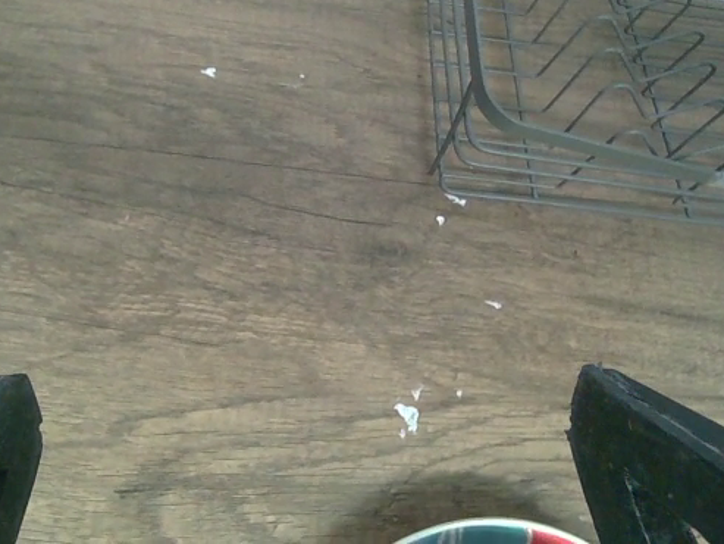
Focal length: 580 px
Query: State whether the dish rack seen at (x=604, y=113) appears left or right of the gripper.
Result: right
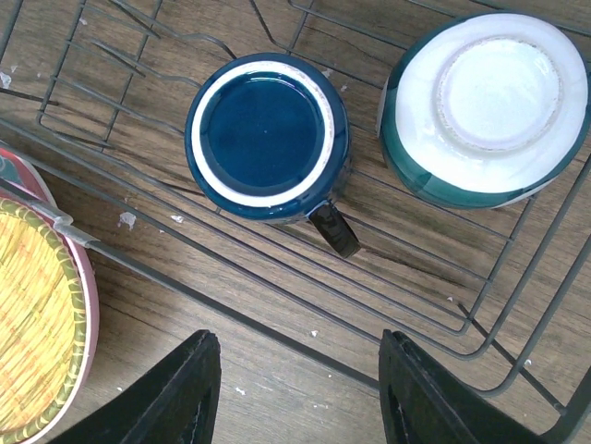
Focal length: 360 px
Query: State whether the woven plate seen at (x=42, y=296) appears left or right of the gripper.
Result: left
